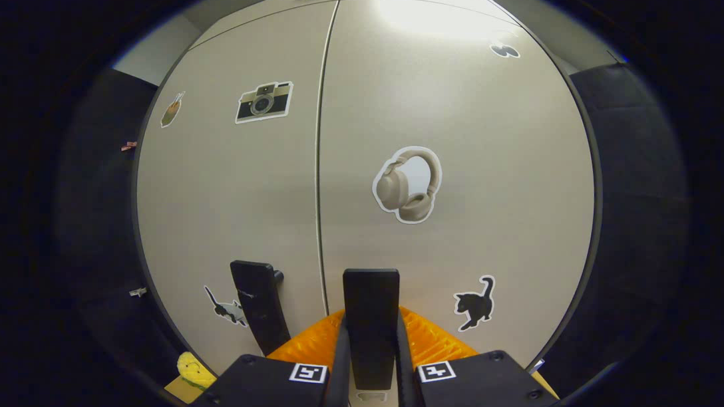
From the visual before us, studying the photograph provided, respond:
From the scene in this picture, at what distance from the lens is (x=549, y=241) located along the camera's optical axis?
126 mm

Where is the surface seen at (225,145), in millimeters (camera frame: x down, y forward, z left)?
(-58, 149, 117)

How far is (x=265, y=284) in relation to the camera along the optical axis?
0.108 metres

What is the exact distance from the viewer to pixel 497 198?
0.430ft

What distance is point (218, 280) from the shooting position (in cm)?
15.0

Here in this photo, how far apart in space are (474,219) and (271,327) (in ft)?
0.533

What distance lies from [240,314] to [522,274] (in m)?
0.251

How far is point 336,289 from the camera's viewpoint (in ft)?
0.456

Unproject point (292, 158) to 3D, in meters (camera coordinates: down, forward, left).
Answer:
(-0.036, 0.143, 0.049)

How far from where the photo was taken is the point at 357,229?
140 millimetres

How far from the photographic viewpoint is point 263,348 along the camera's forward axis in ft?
0.365

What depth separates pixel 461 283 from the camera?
13.4 centimetres

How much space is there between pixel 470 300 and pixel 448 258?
0.048 meters

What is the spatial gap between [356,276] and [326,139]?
0.102 meters

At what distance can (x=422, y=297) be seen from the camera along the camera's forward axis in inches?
5.37

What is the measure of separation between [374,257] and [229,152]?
14.9 centimetres

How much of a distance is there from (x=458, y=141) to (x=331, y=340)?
16.2cm

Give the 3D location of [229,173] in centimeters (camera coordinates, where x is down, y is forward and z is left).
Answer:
(-2.9, 14.9, 10.8)
